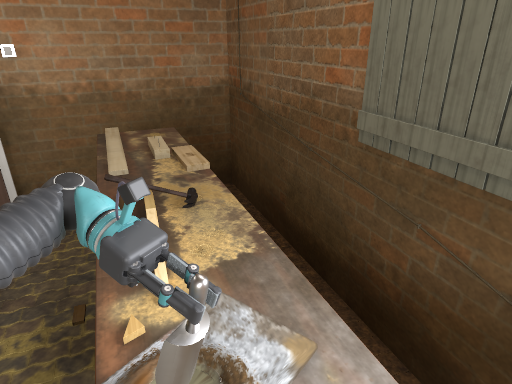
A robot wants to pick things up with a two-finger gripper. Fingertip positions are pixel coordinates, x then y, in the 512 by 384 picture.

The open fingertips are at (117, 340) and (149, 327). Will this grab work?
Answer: Yes

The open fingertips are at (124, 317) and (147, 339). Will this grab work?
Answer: Yes

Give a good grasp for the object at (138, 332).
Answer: [[116, 331], [157, 328]]

